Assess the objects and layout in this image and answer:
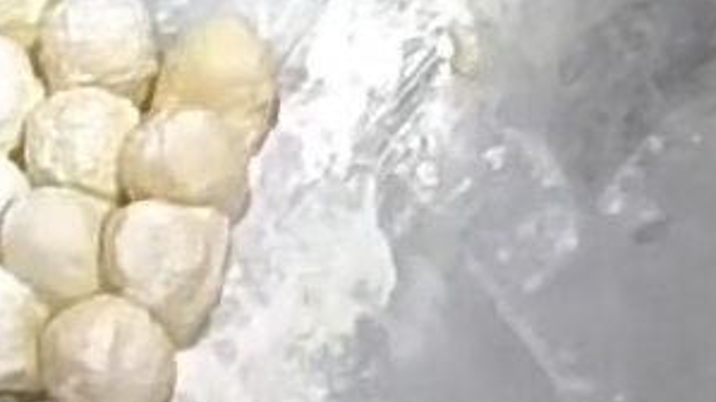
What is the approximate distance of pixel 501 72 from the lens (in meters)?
0.762

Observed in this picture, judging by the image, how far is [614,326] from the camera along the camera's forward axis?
71.6 cm

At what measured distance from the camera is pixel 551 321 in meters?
0.715

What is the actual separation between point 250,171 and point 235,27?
0.071 meters

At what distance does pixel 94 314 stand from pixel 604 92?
28.2cm

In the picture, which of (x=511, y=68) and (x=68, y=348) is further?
(x=511, y=68)

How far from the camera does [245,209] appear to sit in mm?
726

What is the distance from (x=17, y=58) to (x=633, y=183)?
30.2 centimetres

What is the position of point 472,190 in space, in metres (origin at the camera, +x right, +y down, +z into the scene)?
(0.056, -0.005, 0.739)

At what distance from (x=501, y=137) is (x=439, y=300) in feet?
0.297

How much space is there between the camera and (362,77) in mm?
761

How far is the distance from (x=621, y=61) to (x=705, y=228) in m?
0.096

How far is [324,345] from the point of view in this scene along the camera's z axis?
70.6 cm

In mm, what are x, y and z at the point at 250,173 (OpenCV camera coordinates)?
(-52, -13, 733)

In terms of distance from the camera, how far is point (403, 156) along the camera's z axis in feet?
2.445

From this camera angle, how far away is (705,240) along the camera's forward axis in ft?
2.416

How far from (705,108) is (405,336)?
0.636ft

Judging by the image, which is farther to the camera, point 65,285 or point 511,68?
point 511,68

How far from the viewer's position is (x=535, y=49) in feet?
2.518

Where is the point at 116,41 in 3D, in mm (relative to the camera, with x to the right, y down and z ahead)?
(-112, -74, 700)
